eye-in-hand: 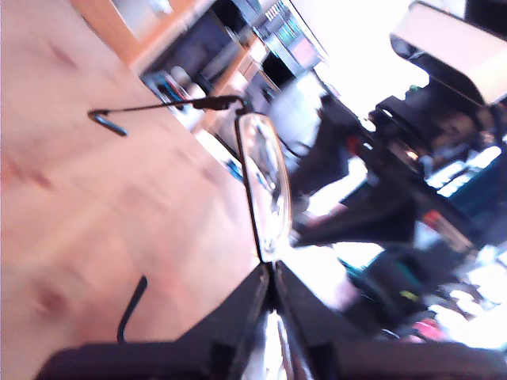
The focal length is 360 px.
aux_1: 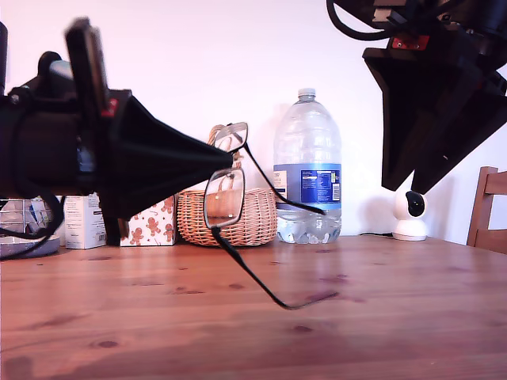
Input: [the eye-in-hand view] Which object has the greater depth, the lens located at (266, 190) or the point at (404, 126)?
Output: point at (404, 126)
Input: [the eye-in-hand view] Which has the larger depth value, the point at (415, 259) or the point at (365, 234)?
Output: point at (415, 259)
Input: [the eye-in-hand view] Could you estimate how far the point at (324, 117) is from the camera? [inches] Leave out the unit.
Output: 10.4
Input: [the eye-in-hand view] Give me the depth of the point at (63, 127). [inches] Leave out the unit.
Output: 13.5
